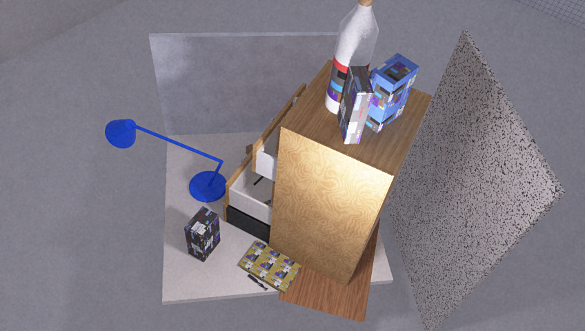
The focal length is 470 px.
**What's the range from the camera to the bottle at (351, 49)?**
1.04 metres

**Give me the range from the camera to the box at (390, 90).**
1.06 metres

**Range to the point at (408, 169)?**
2.26 metres

